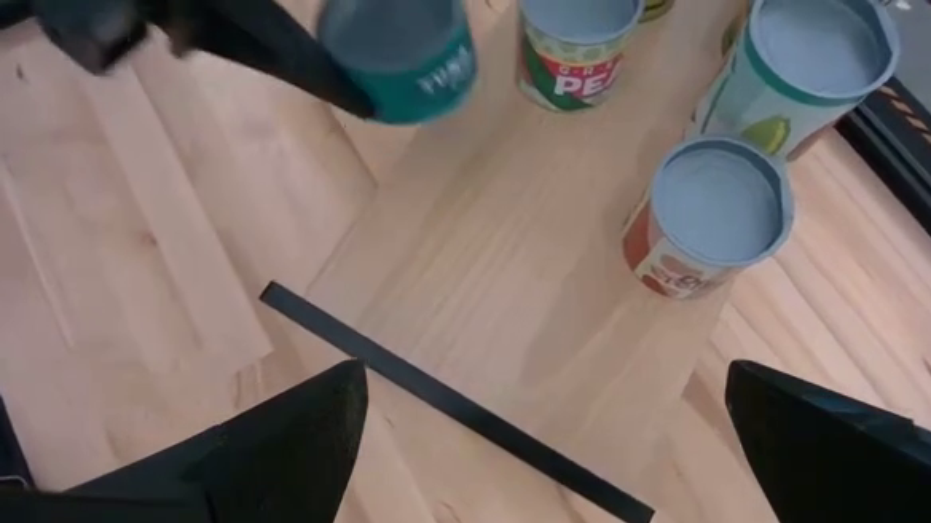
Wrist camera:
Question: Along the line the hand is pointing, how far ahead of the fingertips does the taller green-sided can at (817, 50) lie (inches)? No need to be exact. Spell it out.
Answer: six inches

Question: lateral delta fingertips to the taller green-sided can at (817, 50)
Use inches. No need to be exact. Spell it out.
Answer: right five inches

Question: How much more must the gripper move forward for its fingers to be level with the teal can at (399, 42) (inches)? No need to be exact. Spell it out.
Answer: five inches

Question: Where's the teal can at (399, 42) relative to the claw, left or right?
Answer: left

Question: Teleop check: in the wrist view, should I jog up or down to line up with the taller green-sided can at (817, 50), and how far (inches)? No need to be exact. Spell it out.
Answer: up three inches

